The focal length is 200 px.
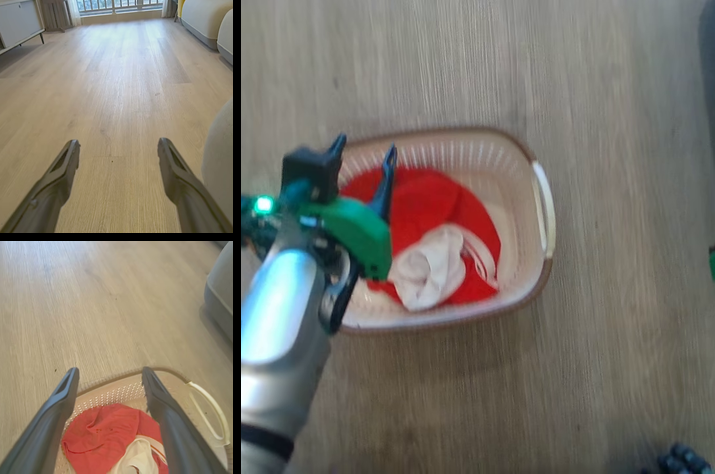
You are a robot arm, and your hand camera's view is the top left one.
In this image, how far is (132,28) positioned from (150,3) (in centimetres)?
123.8

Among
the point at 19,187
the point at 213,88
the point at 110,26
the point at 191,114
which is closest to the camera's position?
the point at 19,187

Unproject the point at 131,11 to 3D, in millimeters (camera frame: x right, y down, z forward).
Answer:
(285, -1926, 3586)

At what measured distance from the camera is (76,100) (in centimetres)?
117.6

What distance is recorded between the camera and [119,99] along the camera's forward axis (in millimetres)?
1127

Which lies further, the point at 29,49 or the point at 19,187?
the point at 29,49

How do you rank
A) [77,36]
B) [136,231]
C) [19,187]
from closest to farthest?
[136,231]
[19,187]
[77,36]

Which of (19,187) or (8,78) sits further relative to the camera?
(8,78)

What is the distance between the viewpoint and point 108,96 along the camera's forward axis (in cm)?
116.8

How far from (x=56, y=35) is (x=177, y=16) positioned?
1857 millimetres

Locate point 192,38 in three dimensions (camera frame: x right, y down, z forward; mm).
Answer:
(787, -809, 2043)

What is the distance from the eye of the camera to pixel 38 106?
3.793ft

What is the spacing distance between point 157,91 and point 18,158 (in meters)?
0.79

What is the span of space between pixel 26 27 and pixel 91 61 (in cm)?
91.4

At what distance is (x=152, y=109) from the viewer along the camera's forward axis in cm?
100.0

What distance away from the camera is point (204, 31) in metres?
1.63

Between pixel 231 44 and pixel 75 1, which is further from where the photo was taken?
pixel 75 1

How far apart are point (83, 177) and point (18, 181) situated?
0.24m

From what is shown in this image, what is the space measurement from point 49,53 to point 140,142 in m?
1.80

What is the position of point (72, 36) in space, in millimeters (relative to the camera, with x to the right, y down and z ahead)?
(-622, -1131, 2805)

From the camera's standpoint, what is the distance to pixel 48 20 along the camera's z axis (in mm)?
3259

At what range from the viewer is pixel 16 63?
6.425ft

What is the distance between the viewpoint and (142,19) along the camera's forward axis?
3.47m
